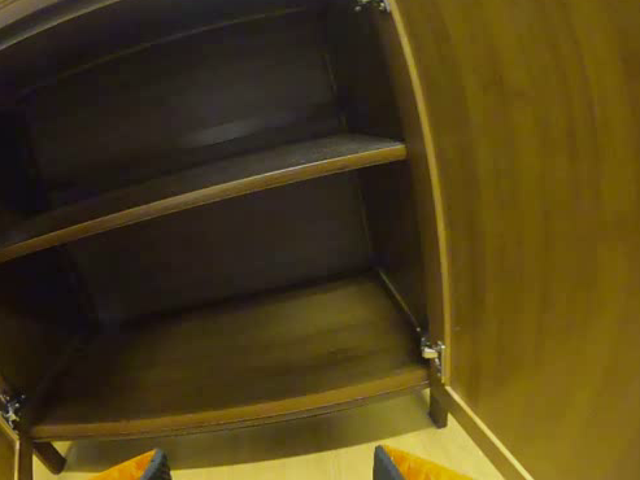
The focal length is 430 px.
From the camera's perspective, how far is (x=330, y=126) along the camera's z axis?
63.7cm

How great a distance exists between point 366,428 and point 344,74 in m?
0.525

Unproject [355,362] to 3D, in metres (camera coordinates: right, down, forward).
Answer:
(0.045, 0.168, 0.486)

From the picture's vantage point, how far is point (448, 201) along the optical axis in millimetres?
324

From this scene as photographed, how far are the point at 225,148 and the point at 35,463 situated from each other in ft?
2.143

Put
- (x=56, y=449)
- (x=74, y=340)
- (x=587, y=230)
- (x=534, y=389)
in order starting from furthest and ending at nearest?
1. (x=74, y=340)
2. (x=56, y=449)
3. (x=534, y=389)
4. (x=587, y=230)

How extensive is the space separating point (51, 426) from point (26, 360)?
4.78 inches

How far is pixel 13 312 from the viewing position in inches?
18.39

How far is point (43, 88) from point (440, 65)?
2.049 feet

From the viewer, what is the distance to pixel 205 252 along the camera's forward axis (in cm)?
70.2

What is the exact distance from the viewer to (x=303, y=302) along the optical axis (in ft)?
2.195

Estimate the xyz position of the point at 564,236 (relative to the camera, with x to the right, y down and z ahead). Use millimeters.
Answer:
(130, -5, 195)

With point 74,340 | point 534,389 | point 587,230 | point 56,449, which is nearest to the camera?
point 587,230

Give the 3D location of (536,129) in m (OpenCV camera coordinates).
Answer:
(0.115, -0.067, 0.191)

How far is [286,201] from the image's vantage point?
27.16 inches

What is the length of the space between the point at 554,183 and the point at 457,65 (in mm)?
112

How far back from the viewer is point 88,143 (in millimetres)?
589

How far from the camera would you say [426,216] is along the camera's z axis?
36.9cm

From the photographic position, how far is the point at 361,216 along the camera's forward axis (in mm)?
712

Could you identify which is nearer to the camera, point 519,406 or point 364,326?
point 519,406

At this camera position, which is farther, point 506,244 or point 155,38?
point 155,38

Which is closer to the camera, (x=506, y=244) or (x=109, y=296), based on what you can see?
(x=506, y=244)

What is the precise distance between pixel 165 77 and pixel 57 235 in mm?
381
